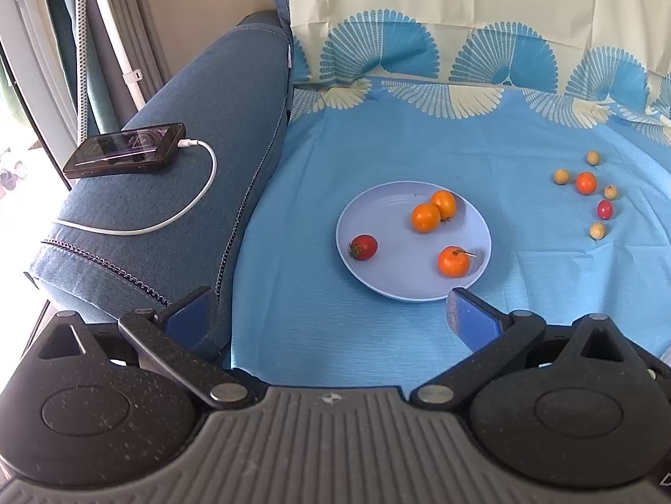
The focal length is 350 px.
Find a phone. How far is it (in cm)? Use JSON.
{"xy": [124, 151], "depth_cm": 33.6}
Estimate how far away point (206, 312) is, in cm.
13.0
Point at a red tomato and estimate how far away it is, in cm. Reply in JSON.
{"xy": [363, 246], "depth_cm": 40.3}
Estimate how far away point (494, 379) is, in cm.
6.3
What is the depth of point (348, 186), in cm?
50.8
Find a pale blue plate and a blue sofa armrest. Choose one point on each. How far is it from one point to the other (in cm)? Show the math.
Pale blue plate: pixel (391, 282), depth ≈ 38.8 cm
Blue sofa armrest: pixel (193, 153), depth ≈ 35.7 cm
Difference in the image plane ≈ 26.0 cm
Depth difference = 38.8 - 35.7 = 3.1 cm
Straight-line distance = √(difference in the image plane² + depth difference²) = √(26.0² + 3.1²) = 26.2 cm
